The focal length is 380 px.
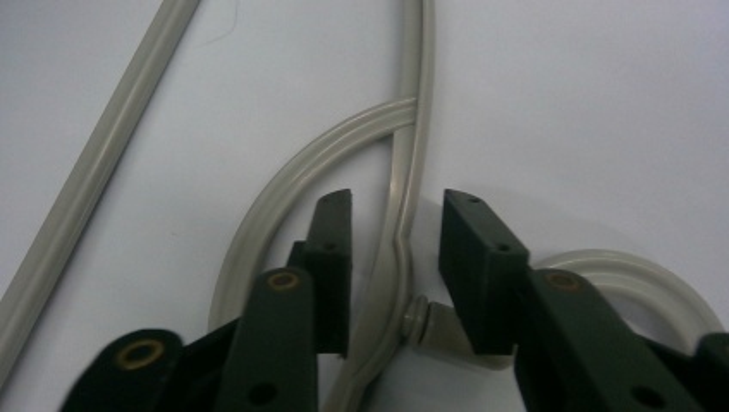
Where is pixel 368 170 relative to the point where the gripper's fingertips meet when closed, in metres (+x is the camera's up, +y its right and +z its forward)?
(0.017, -0.007, 0.003)

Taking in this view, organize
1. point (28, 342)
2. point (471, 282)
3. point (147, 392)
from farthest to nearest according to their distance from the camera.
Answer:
point (28, 342) > point (471, 282) > point (147, 392)

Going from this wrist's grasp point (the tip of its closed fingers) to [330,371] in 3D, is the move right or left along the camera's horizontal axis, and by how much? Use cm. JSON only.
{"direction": "left", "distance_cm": 1.8}

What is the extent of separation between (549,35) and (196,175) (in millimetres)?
123

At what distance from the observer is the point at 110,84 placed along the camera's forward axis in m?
0.122

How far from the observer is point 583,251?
10.8 cm

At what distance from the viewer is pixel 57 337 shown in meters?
0.107

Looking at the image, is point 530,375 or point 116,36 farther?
point 116,36

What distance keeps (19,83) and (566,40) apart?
0.593 feet

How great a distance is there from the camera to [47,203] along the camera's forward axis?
114 mm

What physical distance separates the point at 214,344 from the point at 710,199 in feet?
0.467

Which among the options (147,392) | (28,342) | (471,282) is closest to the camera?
(147,392)

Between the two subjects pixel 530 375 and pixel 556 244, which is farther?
pixel 556 244

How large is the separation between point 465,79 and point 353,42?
0.039 meters

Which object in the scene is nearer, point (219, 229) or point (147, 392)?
point (147, 392)

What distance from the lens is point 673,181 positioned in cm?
11.4

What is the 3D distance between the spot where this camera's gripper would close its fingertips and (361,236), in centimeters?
1.0

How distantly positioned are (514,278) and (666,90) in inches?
3.94

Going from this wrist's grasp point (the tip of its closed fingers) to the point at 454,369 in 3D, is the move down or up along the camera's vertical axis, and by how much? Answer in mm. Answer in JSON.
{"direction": "down", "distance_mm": 39}

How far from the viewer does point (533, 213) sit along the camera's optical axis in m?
0.112

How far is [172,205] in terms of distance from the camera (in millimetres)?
114

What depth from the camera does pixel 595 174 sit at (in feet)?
0.376

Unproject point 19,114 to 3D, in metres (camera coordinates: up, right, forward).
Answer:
(0.030, -0.111, 0.120)

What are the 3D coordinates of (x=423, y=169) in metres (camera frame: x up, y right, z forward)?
(0.011, 0.018, 0.114)

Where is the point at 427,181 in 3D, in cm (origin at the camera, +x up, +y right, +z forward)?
(0.7, 1.9, 11.5)

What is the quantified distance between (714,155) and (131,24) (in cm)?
19.3

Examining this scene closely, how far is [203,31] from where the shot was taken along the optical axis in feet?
0.410
